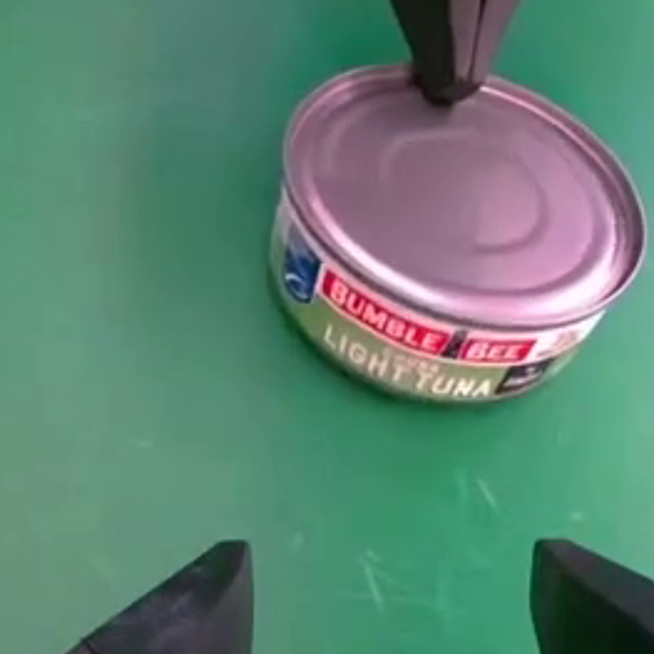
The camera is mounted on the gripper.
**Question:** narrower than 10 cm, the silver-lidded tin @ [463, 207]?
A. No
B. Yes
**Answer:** B. Yes

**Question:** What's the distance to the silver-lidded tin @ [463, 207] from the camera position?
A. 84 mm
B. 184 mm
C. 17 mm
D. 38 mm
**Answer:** B. 184 mm

